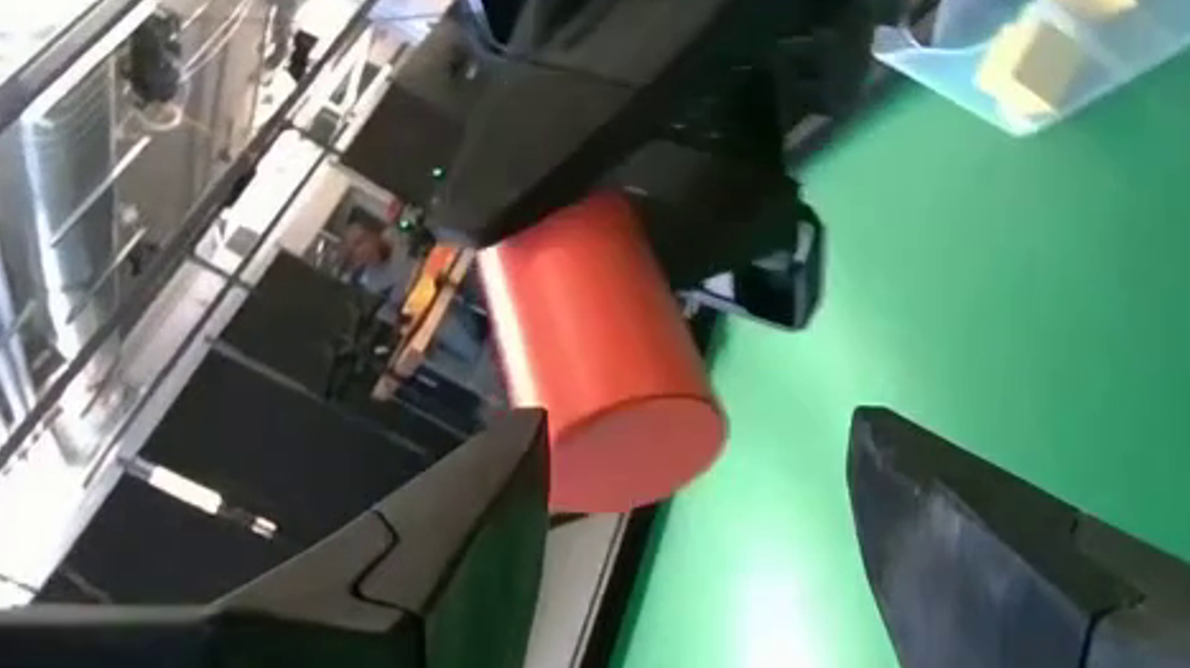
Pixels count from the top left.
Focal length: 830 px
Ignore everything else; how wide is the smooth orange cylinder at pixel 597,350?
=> 3.0 centimetres
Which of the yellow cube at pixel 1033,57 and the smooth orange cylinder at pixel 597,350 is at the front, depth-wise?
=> the smooth orange cylinder
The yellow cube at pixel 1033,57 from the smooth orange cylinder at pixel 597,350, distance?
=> 30.7 centimetres
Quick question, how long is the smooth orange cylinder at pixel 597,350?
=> 4.9 centimetres
